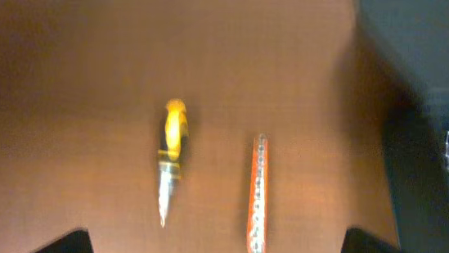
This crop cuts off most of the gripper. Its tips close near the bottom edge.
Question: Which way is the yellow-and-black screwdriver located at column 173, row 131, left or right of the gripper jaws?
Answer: Pretty sure it's left.

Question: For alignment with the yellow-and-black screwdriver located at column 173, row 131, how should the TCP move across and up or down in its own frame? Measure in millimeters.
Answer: You'd move 52 mm to the left and 46 mm down.

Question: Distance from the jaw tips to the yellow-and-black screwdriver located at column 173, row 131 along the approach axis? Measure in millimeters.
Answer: I'd say 213 mm.

